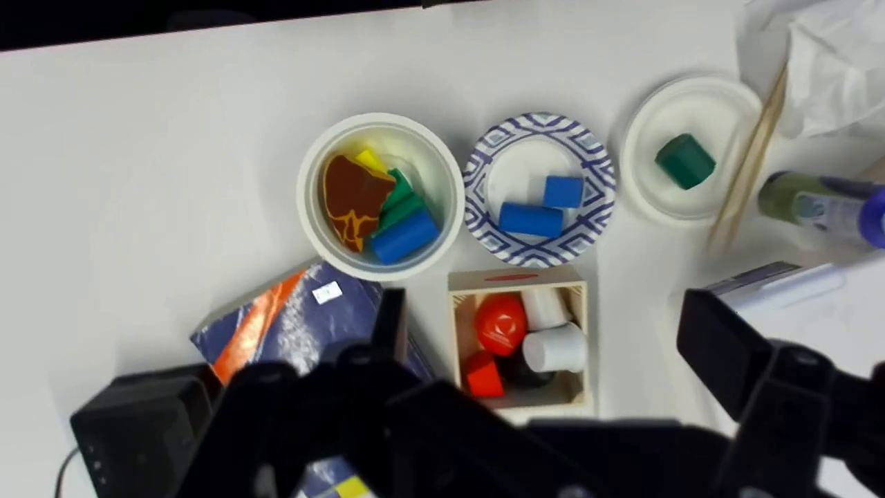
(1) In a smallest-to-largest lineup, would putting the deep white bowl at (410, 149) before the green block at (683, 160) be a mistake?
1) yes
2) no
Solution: 1
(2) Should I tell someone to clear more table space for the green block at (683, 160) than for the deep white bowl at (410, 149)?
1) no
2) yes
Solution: 1
